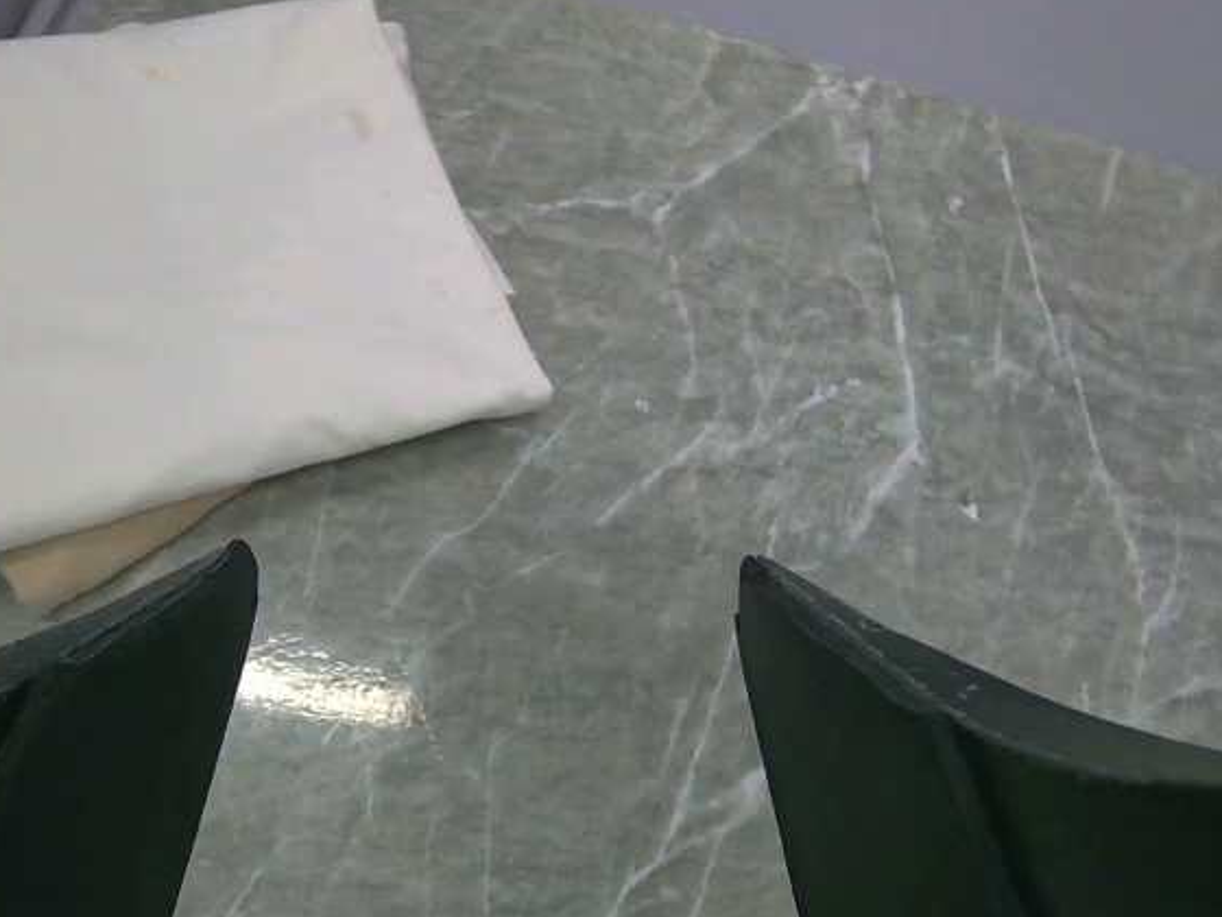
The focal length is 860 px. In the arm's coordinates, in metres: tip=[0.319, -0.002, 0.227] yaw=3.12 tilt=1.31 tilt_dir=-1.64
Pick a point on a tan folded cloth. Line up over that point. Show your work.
Tan folded cloth: at (94, 560)
Going straight down, the gripper lands at: (408, 730)
Error right in the picture: about -0.125 m
Error up in the picture: about 0.054 m
Picture right, in the arm's axes = (cos(yaw), sin(yaw)) = (cos(3.12), sin(3.12)) = (-1.000, 0.022)
Picture up, in the arm's axes = (-sin(yaw), cos(yaw)) = (-0.022, -1.000)
Move = error right * picture right + error up * picture up = -0.125 * (-1.000, 0.022) + 0.054 * (-0.022, -1.000) = (0.124, -0.057) m
Target = tip + move = (0.319, -0.002) + (0.124, -0.057) = (0.443, -0.059) m
Length of the move = sqrt(0.124^2 + (-0.057)^2) = 0.136 m
Lined up already (within 0.02 m)? 0.136 >= 0.02, so no
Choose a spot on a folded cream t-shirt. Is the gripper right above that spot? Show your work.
Folded cream t-shirt: at (160, 249)
Going straight down, the gripper lands at: (408, 730)
Error right in the picture: about -0.117 m
Error up in the picture: about 0.175 m
Picture right, in the arm's axes = (cos(yaw), sin(yaw)) = (cos(3.12), sin(3.12)) = (-1.000, 0.022)
Picture up, in the arm's axes = (-sin(yaw), cos(yaw)) = (-0.022, -1.000)
Move = error right * picture right + error up * picture up = -0.117 * (-1.000, 0.022) + 0.175 * (-0.022, -1.000) = (0.113, -0.178) m
Target = tip + move = (0.319, -0.002) + (0.113, -0.178) = (0.432, -0.180) m
Length of the move = sqrt(0.113^2 + (-0.178)^2) = 0.211 m
Lined up (within 0.02 m)? 0.211 >= 0.02, so no
